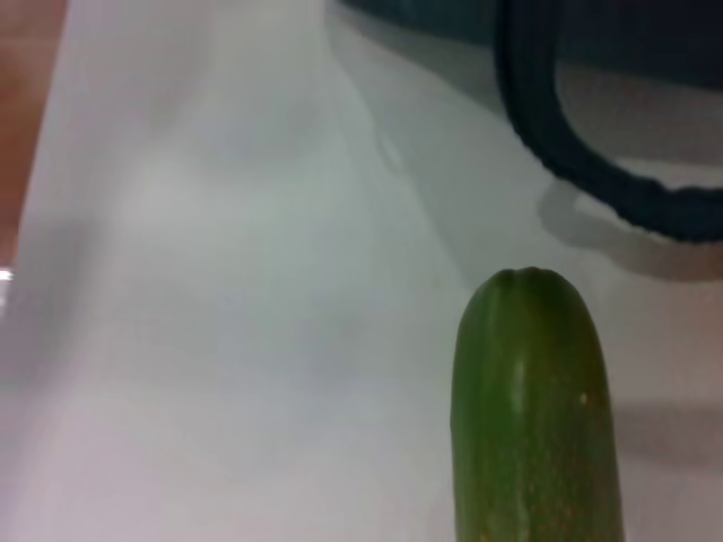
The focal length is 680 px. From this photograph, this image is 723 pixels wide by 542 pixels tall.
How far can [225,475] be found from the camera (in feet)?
0.703

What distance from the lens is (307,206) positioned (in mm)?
244

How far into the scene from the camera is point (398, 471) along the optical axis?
0.704ft

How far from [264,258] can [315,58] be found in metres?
0.084

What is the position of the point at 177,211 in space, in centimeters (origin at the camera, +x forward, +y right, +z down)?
(24.3, -6.8, -2.2)

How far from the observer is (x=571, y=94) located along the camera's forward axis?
0.852 ft

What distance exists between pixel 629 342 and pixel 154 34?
0.684 ft

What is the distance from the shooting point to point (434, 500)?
8.33 inches

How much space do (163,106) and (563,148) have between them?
0.509 feet

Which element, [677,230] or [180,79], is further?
[180,79]

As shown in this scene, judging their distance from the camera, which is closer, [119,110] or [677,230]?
[677,230]

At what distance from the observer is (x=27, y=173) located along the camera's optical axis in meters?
0.249

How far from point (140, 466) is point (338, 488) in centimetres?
6.2

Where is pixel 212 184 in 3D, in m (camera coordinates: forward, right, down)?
(0.247, -0.056, -0.032)

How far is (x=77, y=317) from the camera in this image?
231 millimetres

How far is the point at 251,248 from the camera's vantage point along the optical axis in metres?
0.239

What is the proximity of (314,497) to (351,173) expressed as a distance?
11.2cm

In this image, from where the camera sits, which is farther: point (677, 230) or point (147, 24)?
point (147, 24)

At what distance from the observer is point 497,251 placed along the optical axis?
0.780 feet

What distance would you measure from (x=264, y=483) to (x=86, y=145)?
0.138 metres

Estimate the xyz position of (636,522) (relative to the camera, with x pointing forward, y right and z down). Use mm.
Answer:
(207, 80, 75)
